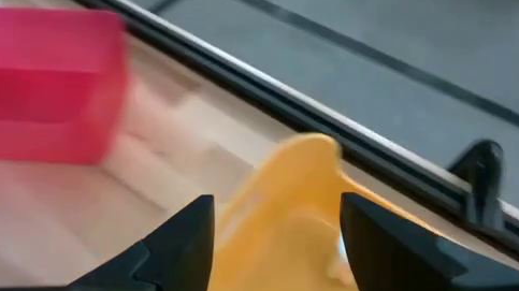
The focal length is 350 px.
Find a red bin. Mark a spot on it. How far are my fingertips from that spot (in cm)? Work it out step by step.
Where the fingertips would meet: at (286, 213), depth ≈ 10.9 cm
Red bin: at (18, 69), depth ≈ 35.7 cm
Ahead = object depth - fingertip depth = 35.7 - 10.9 = 24.8 cm
Right of the fingertips ≈ -25.0 cm
Down from the fingertips ≈ -10.5 cm
Straight-line distance = sqrt(ahead^2 + right^2 + down^2) = sqrt(24.8^2 + (-25.0)^2 + (-10.5)^2) = 36.7 cm
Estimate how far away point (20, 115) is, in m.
0.328
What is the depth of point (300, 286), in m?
0.244
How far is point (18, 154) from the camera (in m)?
0.287
